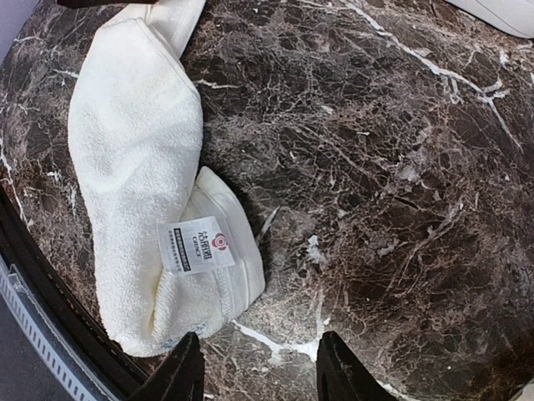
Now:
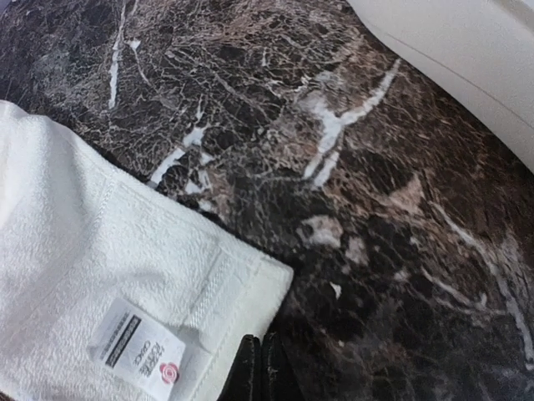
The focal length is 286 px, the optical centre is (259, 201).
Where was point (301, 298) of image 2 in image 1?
[241, 16]
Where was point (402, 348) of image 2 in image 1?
[290, 24]
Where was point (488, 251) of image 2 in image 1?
out of view
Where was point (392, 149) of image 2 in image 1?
out of view
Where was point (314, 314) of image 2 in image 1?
[247, 19]
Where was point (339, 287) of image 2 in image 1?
[256, 9]
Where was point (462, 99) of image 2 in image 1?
out of view
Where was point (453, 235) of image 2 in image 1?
out of view
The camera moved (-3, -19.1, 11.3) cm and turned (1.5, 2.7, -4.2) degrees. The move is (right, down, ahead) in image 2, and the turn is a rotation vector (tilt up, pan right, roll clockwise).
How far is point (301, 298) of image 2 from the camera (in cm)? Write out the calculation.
Same point in image 1: (241, 16)
Lens distortion: too large to triangulate
Depth by eye ≈ 10.2 cm
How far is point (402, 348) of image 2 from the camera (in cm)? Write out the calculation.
Same point in image 1: (290, 24)
Lens distortion: too large to triangulate
Depth by eye ≈ 9.0 cm
